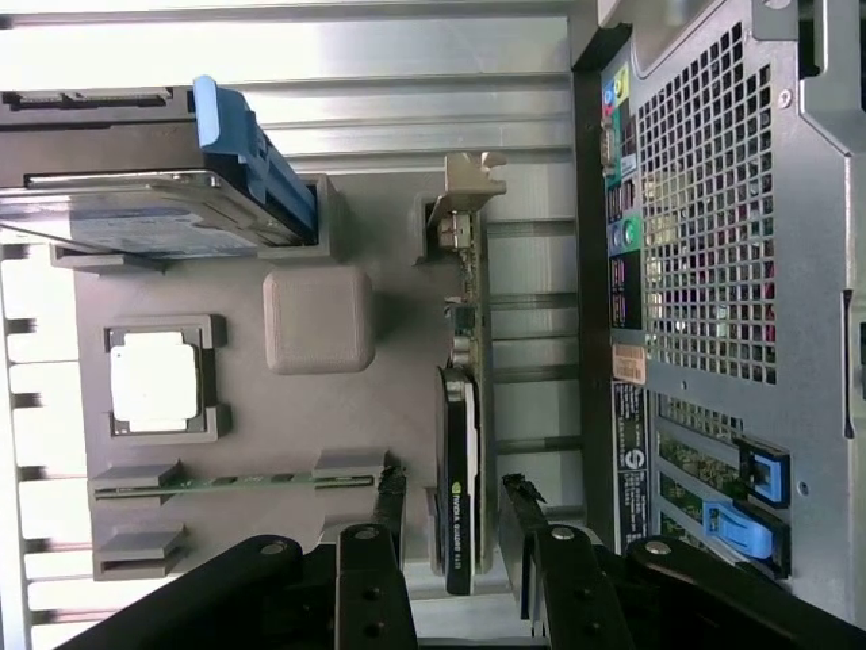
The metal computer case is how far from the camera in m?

0.161

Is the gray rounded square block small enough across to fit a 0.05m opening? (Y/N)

Y

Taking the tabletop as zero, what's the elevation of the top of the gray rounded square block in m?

0.143

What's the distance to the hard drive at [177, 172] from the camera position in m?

0.132

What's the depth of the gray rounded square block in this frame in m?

0.143

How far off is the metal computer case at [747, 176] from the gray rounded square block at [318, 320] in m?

0.135

